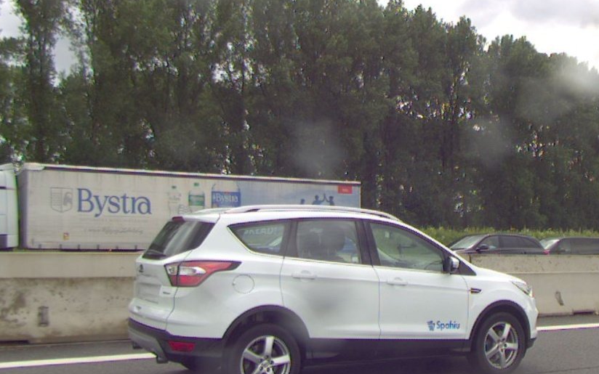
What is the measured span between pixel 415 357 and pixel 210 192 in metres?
21.3

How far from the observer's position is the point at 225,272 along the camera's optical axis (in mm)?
6075

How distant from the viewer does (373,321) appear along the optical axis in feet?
21.9

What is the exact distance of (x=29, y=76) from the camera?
254 feet

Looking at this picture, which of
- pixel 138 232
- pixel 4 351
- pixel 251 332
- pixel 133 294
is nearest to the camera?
pixel 4 351

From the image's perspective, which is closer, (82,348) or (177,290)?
(82,348)

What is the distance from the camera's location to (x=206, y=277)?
6004 millimetres

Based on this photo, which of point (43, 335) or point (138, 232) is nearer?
point (43, 335)

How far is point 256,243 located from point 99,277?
137 cm

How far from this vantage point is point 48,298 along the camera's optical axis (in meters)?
5.47

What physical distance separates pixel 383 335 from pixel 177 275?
6.92 feet

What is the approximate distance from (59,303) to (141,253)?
2.30 feet

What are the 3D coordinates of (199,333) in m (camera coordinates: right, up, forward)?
(-0.82, -1.17, 5.93)

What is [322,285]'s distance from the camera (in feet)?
21.2

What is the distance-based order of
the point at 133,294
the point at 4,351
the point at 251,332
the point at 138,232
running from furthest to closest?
the point at 138,232 → the point at 251,332 → the point at 133,294 → the point at 4,351

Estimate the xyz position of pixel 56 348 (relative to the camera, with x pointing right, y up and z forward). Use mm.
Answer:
(-1792, -1161, 5410)

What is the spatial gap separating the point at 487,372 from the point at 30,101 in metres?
81.2

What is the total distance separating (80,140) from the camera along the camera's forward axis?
82.1 meters

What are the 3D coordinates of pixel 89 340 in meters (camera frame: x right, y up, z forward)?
(-1.59, -1.14, 5.56)

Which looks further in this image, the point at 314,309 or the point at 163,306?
the point at 314,309

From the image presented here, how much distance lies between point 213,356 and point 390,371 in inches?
86.1

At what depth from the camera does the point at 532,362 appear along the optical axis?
7.99 metres

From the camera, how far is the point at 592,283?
1362 centimetres
